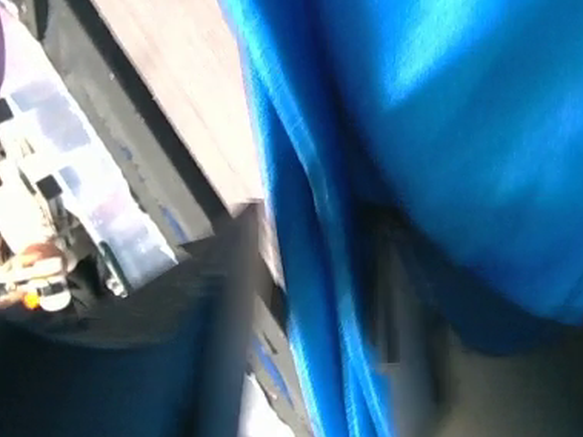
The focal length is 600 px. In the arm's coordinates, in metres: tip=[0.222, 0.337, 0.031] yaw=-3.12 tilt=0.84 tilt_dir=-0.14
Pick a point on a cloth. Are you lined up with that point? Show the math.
Cloth: pixel (519, 0)
Going straight down, the gripper lands at: (368, 184)
Offset right in the picture ≈ 0.033 m
Offset up in the picture ≈ 0.069 m
Picture right, in the arm's axes = (cos(yaw), sin(yaw)) = (cos(-3.12), sin(-3.12)) = (-1.000, -0.022)
Picture up, in the arm's axes = (-sin(yaw), cos(yaw)) = (0.022, -1.000)
Move = offset right × picture right + offset up × picture up = 0.033 × (-1.000, -0.022) + 0.069 × (0.022, -1.000) = (-0.031, -0.070) m
New position = tip + move = (0.222, 0.337) + (-0.031, -0.070) = (0.191, 0.267) m
Distance to move = √((-0.031)² + (-0.070)²) = 0.077 m
Lined up (within 0.02 m)? 0.077 ≥ 0.02, so no
